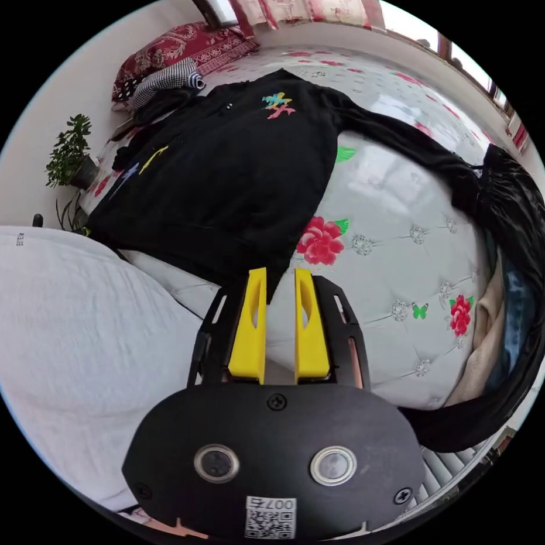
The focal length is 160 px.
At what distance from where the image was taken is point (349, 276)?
0.28 m

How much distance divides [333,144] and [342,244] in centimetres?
26.3

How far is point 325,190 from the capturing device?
0.32 meters

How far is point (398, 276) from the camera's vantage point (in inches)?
10.51

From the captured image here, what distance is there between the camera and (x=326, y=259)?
293 mm

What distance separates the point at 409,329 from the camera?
245 millimetres

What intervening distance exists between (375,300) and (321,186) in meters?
0.25

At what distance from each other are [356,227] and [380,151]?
0.27 m

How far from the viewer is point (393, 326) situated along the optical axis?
0.827 feet

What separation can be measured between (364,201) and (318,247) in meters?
0.15

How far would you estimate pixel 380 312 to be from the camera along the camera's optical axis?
0.26m

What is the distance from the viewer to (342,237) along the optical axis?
29.6cm

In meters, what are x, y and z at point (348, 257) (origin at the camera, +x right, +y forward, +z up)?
(0.141, 0.288, 0.029)

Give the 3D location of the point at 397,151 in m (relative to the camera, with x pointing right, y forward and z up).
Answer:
(0.352, 0.307, 0.343)

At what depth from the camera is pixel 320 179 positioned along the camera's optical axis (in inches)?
12.23

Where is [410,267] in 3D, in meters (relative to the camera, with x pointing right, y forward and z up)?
(0.280, 0.265, 0.011)

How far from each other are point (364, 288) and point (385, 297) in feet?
0.15

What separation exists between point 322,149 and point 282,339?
42.0cm
